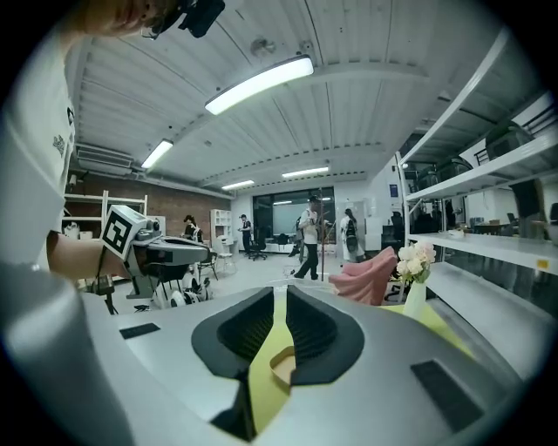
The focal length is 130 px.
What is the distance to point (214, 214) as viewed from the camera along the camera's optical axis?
4.920 m

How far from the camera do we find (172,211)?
3559 mm

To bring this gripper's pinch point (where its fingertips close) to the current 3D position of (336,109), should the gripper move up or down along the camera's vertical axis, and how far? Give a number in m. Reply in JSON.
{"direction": "up", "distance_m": 1.803}

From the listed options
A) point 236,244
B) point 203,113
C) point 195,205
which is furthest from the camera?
point 236,244

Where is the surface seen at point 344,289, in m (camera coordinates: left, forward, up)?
(-0.711, 1.263, -0.737)

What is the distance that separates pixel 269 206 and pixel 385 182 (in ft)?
14.681

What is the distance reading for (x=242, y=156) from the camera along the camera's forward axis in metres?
3.047

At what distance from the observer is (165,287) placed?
197.9 cm

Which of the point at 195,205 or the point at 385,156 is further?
the point at 195,205

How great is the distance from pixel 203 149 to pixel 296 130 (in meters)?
2.064

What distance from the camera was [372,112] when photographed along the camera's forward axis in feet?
4.895

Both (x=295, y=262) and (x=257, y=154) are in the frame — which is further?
(x=295, y=262)

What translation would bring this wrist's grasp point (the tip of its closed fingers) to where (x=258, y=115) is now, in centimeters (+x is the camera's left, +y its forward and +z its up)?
(32.8, 164.4, 175.6)

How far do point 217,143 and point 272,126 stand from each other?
1225 mm

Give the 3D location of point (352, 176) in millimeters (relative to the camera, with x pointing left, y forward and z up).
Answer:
(-2584, 4186, 1624)

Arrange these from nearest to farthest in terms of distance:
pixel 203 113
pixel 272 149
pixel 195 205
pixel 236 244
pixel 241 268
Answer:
pixel 203 113, pixel 272 149, pixel 241 268, pixel 195 205, pixel 236 244

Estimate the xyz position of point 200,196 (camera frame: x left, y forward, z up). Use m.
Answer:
(3.043, 4.626, 1.001)

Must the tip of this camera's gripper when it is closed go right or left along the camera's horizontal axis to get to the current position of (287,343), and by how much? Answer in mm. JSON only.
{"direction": "right", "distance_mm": 35}

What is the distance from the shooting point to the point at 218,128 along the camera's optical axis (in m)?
1.944

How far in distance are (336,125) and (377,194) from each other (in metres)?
3.219

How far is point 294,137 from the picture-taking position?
2.357m

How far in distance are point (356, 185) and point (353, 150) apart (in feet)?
6.469

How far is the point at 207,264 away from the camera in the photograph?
105.71 inches

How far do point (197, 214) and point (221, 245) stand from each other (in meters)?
1.444

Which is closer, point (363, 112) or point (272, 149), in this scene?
point (363, 112)

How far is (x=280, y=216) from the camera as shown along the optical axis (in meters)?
5.172

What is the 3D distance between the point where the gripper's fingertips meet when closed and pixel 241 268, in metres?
3.902
